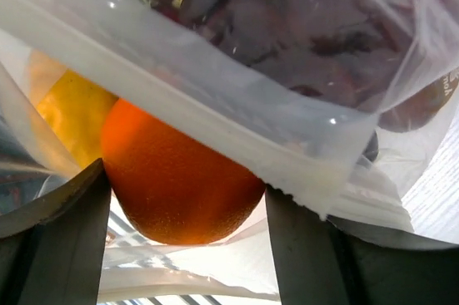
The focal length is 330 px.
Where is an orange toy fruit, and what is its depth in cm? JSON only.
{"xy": [183, 194], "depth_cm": 11.3}
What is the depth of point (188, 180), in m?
0.112
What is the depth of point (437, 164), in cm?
20.3
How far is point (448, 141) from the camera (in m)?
0.198
